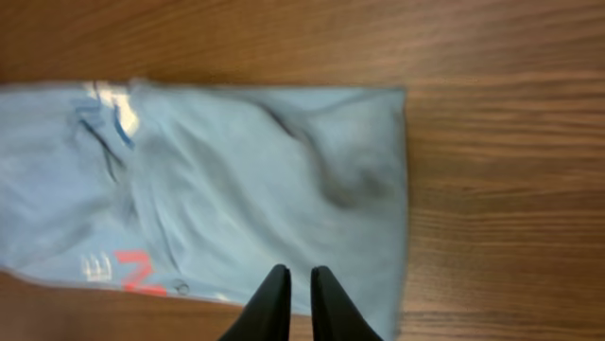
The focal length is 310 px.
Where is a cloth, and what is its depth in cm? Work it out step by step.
Pixel: (180, 186)
Edges: (198, 298), (205, 87)
Size in pixels = sqrt((205 - 198)**2 + (298 - 87)**2) = 211 px
Actual size ~ 19.6 cm
Depth = focal length * actual size / size in pixels = 310 * 19.6 / 211 = 28.8 cm
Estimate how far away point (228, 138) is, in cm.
24.7
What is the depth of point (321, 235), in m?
0.240
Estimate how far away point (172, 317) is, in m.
0.311
